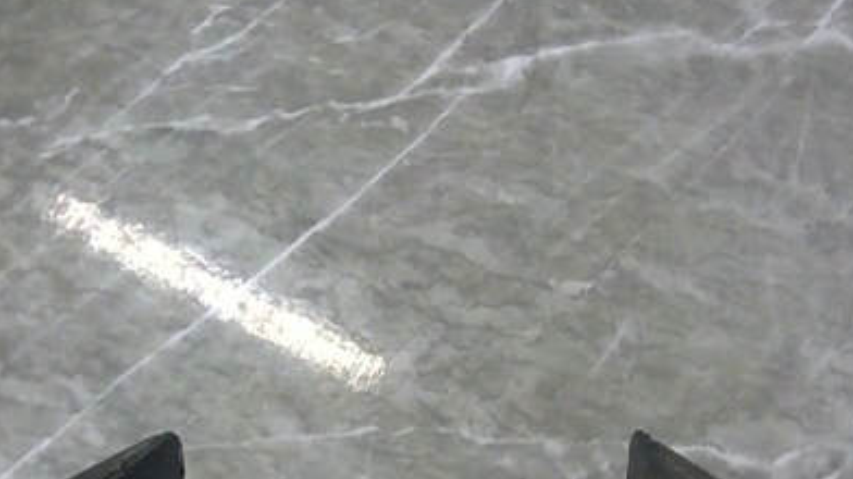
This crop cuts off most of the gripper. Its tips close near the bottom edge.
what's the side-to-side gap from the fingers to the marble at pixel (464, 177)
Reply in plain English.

The horizontal offset in the image from the tool tip to the marble at pixel (464, 177) is 18 mm to the right.

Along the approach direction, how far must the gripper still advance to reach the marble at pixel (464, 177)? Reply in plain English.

In the pointing direction, the distance still to close between the jaws and the marble at pixel (464, 177) is 212 mm.

